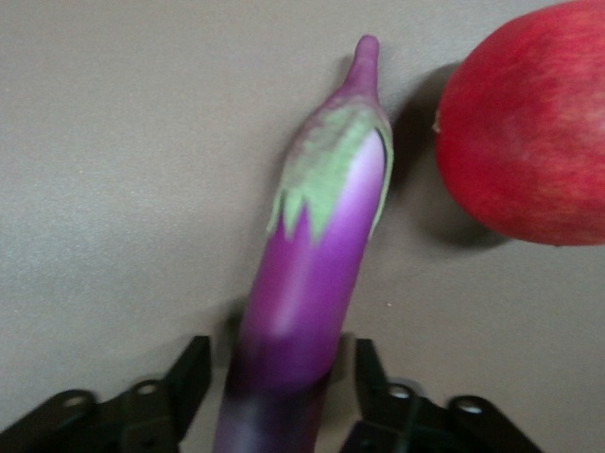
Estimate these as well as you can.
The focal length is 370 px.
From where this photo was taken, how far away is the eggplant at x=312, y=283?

12 centimetres

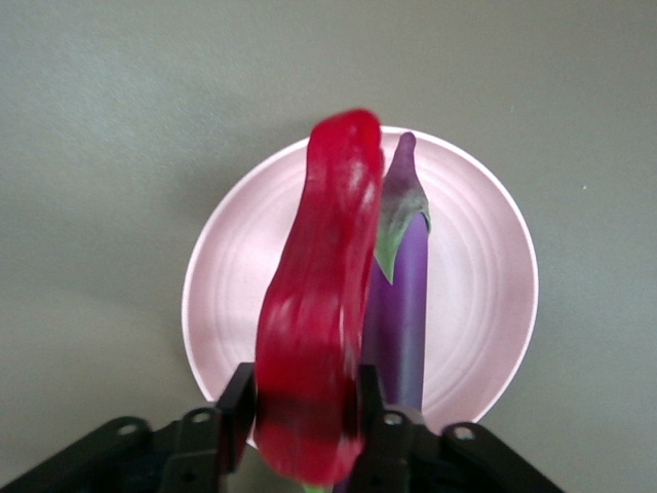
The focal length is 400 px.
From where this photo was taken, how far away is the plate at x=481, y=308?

24 centimetres

